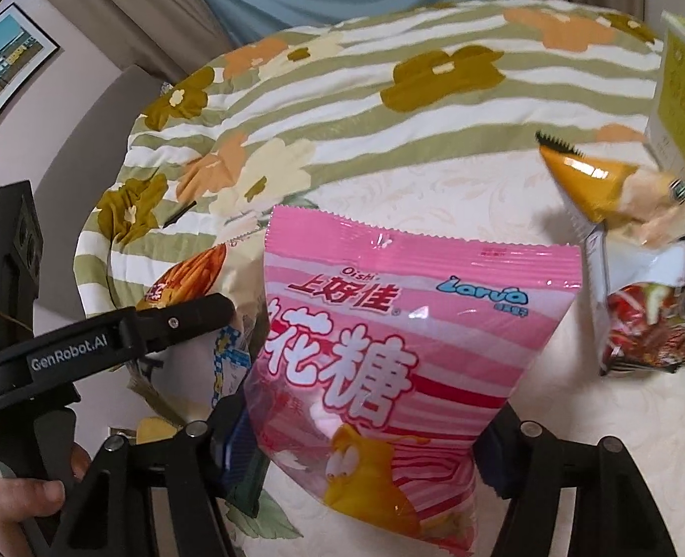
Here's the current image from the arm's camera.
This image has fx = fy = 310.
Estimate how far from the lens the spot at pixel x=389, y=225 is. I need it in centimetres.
That's 20.7 cm.

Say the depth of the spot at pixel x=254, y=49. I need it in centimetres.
It's roughly 83.8 cm from the lens.

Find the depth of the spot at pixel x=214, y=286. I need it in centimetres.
16.3 cm from the camera.

